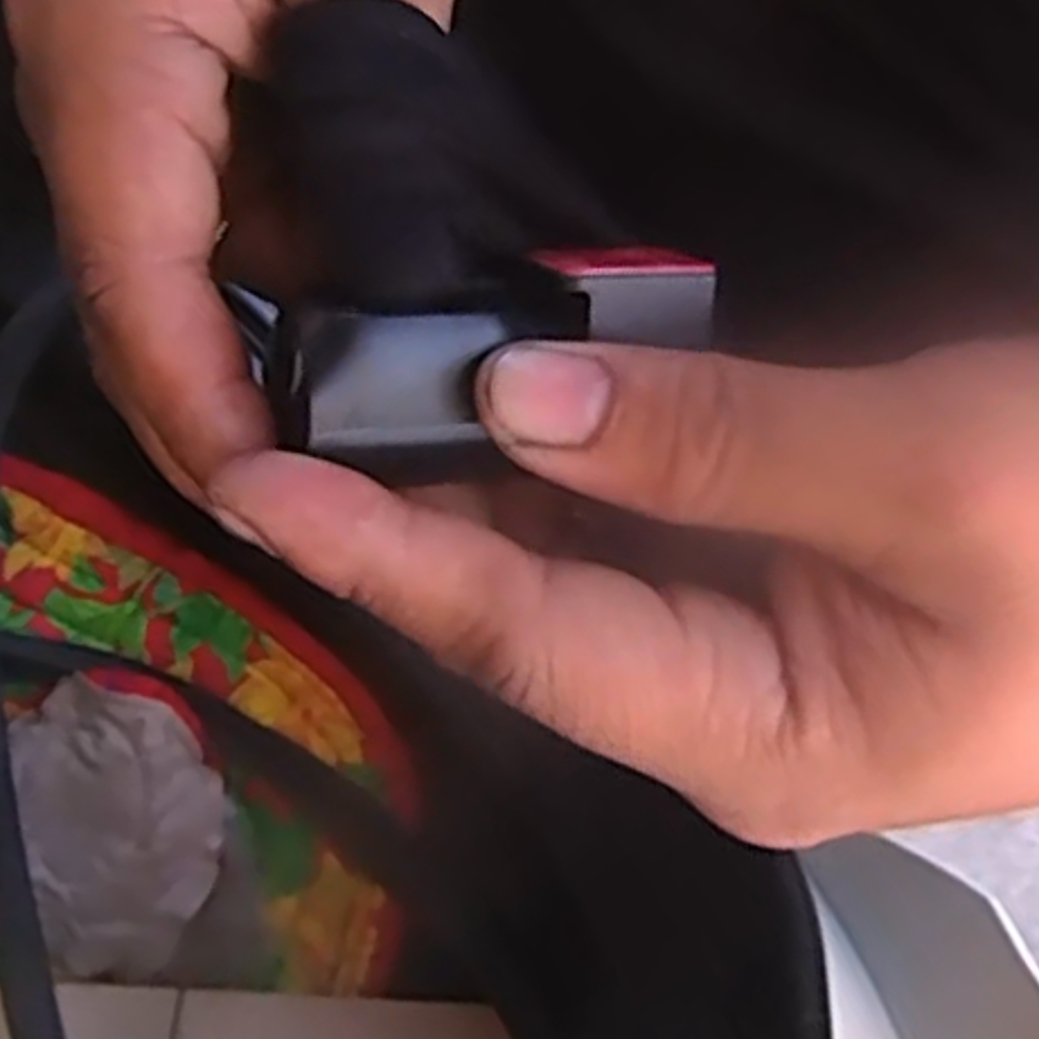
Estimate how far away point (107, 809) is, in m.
0.686
